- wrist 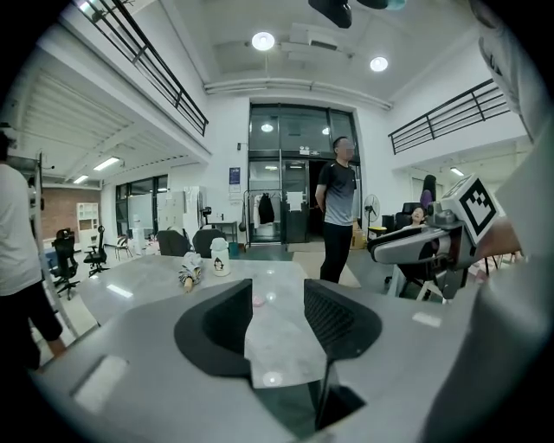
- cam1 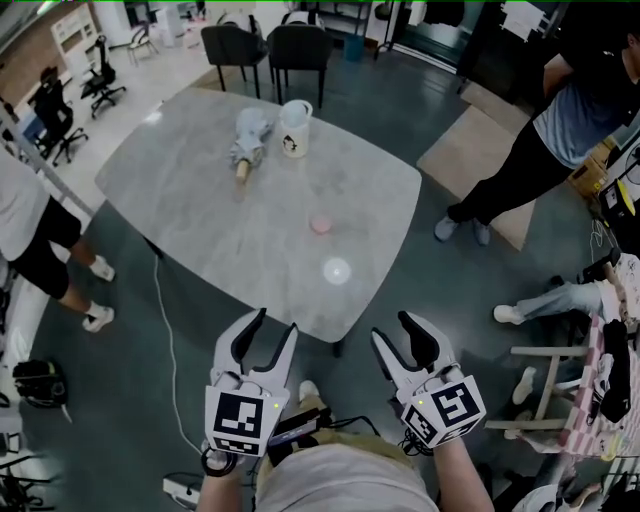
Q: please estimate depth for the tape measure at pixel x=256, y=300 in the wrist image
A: Close to 1.3 feet.
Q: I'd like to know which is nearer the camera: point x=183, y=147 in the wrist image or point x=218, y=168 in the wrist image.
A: It looks like point x=183, y=147 in the wrist image is nearer.
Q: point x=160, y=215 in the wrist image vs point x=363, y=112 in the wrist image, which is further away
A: Point x=363, y=112 in the wrist image is the more distant one.
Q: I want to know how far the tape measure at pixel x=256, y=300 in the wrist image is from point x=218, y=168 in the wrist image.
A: I get 11.6 feet.
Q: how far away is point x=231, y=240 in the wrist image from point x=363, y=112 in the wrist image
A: 19.2 feet
